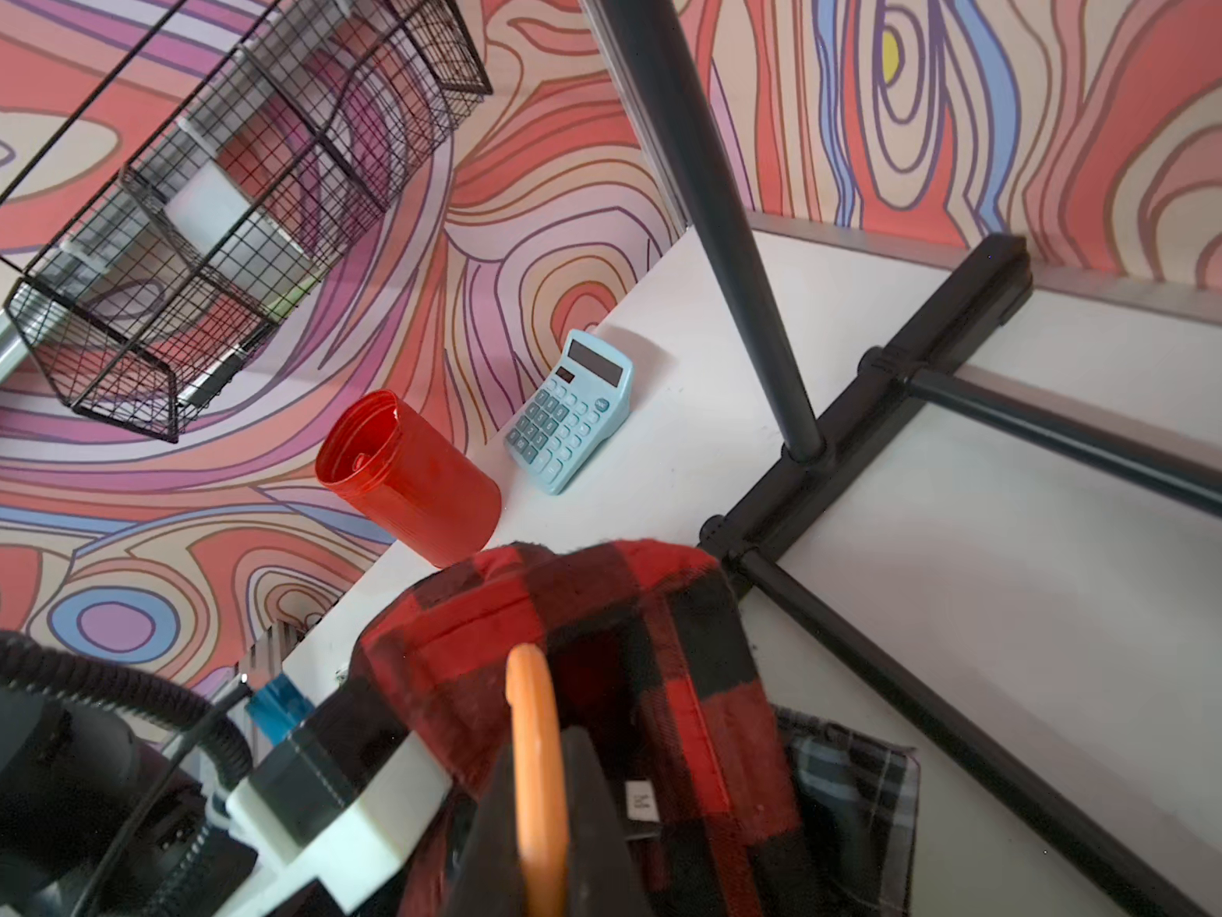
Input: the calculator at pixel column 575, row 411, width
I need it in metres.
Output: 0.144 metres
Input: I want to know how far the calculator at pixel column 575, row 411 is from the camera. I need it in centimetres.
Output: 53.0 centimetres
